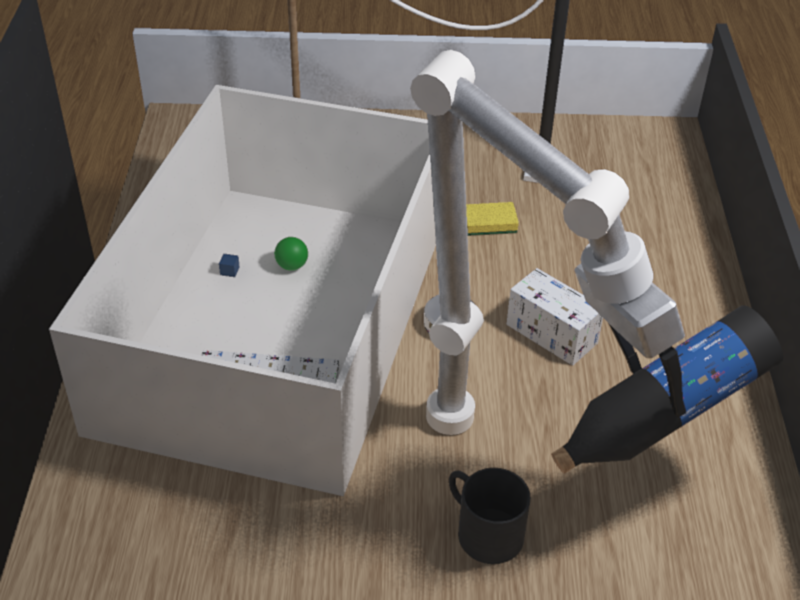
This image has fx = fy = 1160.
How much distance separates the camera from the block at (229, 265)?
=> about 6.2 ft
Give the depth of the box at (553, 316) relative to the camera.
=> about 5.8 ft
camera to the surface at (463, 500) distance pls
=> about 4.9 ft
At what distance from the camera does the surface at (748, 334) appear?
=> about 4.7 ft
